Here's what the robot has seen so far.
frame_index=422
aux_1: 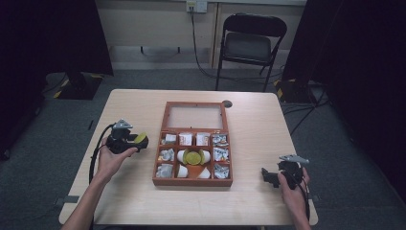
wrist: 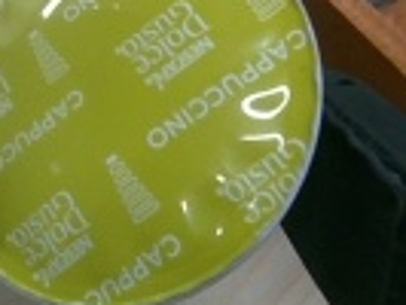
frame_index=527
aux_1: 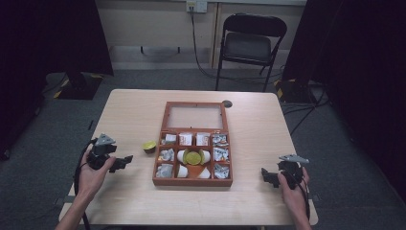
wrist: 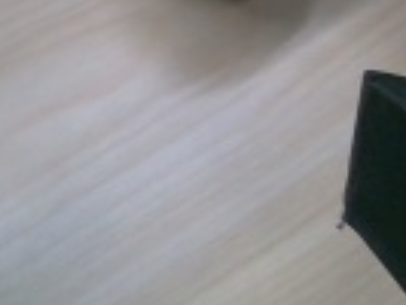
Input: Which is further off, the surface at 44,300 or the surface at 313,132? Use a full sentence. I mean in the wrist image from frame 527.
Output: Between the surface at 44,300 and the surface at 313,132, the more distant from the lens is the surface at 313,132.
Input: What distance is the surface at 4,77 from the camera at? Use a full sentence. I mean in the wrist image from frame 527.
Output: The surface at 4,77 is at a depth of 156 mm.
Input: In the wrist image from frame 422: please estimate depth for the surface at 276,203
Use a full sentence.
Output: The distance between the lens and the surface at 276,203 is 78 mm.
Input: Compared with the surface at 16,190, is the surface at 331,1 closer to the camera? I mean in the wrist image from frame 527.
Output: No.
